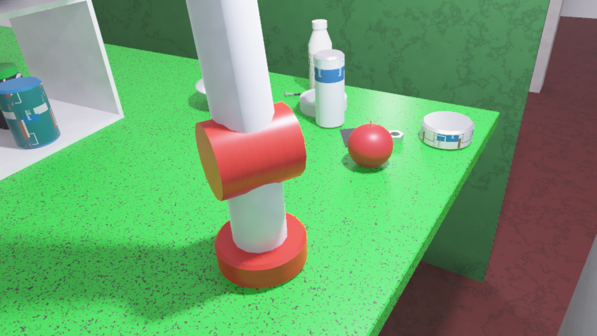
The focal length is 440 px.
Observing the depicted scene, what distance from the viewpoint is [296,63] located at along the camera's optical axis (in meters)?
1.47

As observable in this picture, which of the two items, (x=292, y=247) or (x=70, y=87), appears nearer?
(x=292, y=247)

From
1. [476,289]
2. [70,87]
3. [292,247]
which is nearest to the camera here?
[292,247]

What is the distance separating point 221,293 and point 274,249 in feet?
0.24

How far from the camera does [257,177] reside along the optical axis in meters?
0.42

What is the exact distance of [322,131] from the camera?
802 mm

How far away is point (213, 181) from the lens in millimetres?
436

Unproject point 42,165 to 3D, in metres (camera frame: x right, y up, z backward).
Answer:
(-0.435, 0.004, -0.746)

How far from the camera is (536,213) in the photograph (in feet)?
5.79

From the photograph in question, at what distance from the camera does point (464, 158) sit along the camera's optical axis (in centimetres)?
69.5

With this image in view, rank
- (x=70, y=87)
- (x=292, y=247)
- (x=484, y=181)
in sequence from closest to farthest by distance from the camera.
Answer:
1. (x=292, y=247)
2. (x=70, y=87)
3. (x=484, y=181)

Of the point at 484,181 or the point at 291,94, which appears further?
the point at 484,181

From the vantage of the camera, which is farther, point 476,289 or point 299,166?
point 476,289

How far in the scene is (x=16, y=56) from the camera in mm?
1336

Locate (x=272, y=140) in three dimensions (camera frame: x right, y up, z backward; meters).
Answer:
(-0.025, 0.026, -0.417)

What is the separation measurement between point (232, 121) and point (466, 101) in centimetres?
97.2

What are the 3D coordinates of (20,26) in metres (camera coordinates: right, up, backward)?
(-0.576, 0.293, -0.909)

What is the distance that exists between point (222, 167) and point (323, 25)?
56.9 cm

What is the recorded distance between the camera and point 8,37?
1.56 metres

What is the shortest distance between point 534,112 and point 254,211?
255.7 centimetres

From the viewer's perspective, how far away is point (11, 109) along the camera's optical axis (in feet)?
2.42

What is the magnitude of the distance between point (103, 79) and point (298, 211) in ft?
1.70

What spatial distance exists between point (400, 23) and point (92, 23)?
78.7 cm
